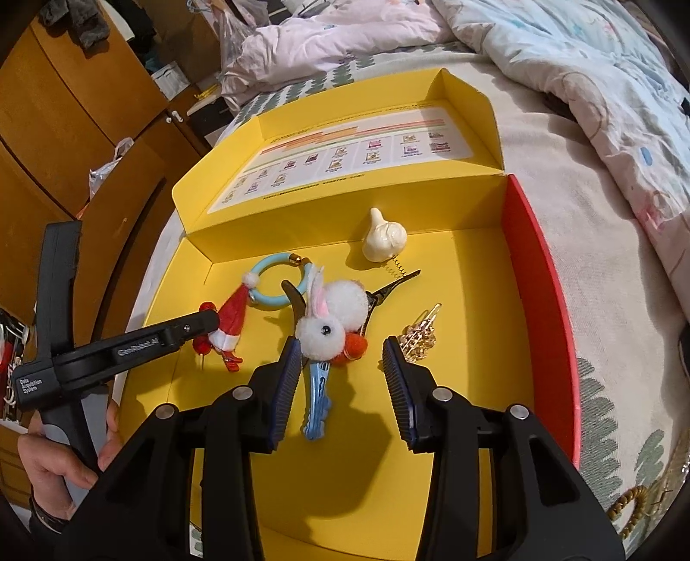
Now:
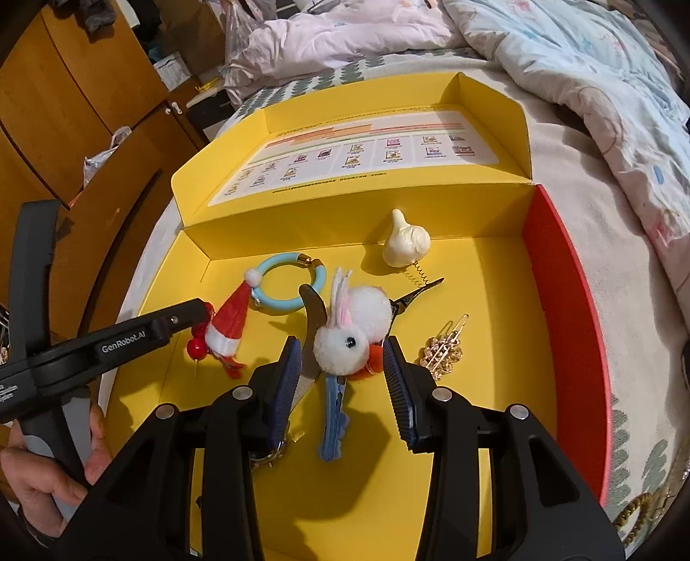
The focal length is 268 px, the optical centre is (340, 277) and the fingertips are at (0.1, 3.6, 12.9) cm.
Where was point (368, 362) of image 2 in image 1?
[345, 348]
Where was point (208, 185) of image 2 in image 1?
[207, 194]
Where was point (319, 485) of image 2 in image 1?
[306, 464]
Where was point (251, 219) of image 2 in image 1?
[245, 224]
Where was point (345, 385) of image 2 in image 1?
[327, 370]
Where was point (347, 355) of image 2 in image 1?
[324, 341]
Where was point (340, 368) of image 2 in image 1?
[317, 353]
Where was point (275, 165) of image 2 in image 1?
[267, 172]
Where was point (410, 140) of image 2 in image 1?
[391, 140]
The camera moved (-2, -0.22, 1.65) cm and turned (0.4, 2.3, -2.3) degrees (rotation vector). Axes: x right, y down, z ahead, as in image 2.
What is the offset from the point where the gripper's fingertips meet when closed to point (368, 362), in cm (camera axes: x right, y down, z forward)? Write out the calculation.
Same point in image 1: (345, 348)
Lens distortion: small
Corrected for the turn = (345, 348) rotated by (-0.4, -2.3, 2.3) degrees = (331, 350)
Disparity in x = 331 - 368 = -37 px
Pixels from centre = 331 - 340 = -9 px
Depth = (focal length × move right - pixels from centre × move ahead) / disparity = (268 × (-2) - (-9) × 1.65) / (-37) = (-536 - (-14.85)) / (-37) = -521.15 / (-37) = 14.1 cm
Right of the camera = (x - centre x) × depth / focal length = (368 - 340) × 14.1 / 268 = 1.5 cm
Down from the camera = (y - centre y) × depth / focal length = (362 - 277) × 14.1 / 268 = 4.5 cm
From the fingertips = (right, down, depth) - fingertips = (1.5, 4.5, 14.1) - (0.1, 3.6, 12.9) = (1.4, 0.9, 1.2) cm
Between the fingers? maybe
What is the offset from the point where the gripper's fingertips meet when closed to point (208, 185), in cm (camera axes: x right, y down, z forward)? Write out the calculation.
Same point in image 1: (207, 194)
Lens distortion: large, but it mostly cancels out here
Corrected for the turn = (207, 194) rotated by (-0.4, -2.3, 2.3) degrees = (197, 189)
Disparity in x = 197 - 208 = -11 px
Pixels from centre = 197 - 340 = -143 px
Depth = (focal length × move right - pixels from centre × move ahead) / disparity = (268 × (-2) - (-143) × 1.65) / (-11) = (-536 - (-235.95)) / (-11) = -300.05 / (-11) = 27.3 cm
Right of the camera ≈ -15.5 cm
Down from the camera ≈ -10.7 cm
From the fingertips = (right, down, depth) - fingertips = (-15.5, -10.7, 27.3) - (0.1, 3.6, 12.9) = (-15.6, -14.3, 14.4) cm
Between the fingers? no
